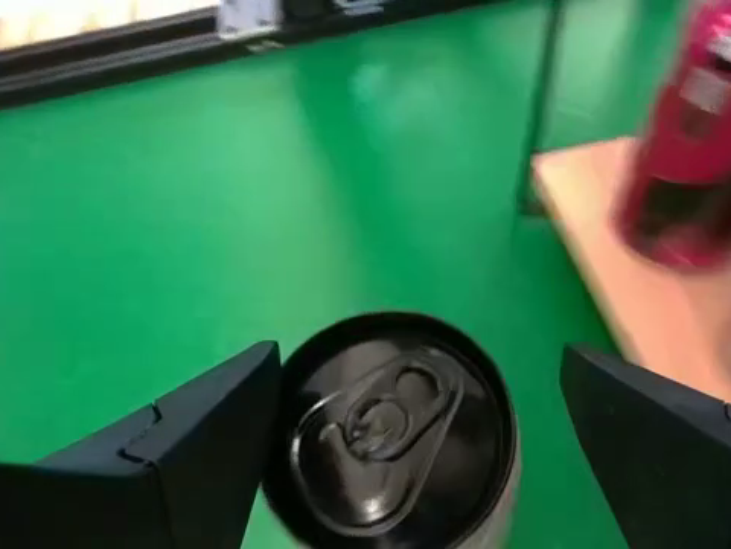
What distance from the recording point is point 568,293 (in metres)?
0.288

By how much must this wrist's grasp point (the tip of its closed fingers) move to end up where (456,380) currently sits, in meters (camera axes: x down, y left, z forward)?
(0.004, -0.008, 0.002)

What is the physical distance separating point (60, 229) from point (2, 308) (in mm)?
68

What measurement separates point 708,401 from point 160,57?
0.501 m

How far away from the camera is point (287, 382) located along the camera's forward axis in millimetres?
113

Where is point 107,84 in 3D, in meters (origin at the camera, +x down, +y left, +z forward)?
(-0.175, 0.238, 0.459)

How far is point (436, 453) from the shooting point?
104 millimetres

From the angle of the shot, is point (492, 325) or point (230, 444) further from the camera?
point (492, 325)

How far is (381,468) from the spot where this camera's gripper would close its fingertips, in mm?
23

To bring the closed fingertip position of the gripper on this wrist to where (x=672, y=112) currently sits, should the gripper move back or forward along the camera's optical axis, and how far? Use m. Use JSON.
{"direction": "forward", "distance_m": 0.075}

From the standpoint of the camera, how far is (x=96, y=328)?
310 millimetres

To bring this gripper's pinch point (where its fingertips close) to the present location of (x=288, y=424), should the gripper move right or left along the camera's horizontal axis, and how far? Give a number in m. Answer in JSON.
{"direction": "left", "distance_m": 0.029}

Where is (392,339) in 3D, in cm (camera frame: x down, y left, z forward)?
(1.5, -0.6, 11.7)

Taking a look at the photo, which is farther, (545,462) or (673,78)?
(545,462)

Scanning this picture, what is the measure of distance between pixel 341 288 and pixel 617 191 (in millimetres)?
167

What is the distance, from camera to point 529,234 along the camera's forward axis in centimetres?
31.5

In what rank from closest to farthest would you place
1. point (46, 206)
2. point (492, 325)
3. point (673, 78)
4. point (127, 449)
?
1. point (127, 449)
2. point (673, 78)
3. point (492, 325)
4. point (46, 206)

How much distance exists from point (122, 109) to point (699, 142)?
435mm

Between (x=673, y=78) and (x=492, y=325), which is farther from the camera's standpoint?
(x=492, y=325)

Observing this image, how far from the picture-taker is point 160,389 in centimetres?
28.1

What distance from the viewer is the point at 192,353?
29.3 centimetres

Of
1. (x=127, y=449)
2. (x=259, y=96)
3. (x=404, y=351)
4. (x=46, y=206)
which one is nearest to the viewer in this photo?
(x=127, y=449)

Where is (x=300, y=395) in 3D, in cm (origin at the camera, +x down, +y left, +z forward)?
(2.7, 1.5, 11.2)

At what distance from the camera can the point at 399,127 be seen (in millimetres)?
385

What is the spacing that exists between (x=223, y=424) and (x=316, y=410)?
3.6 cm

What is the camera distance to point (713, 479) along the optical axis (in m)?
0.063

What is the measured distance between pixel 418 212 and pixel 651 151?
0.513ft
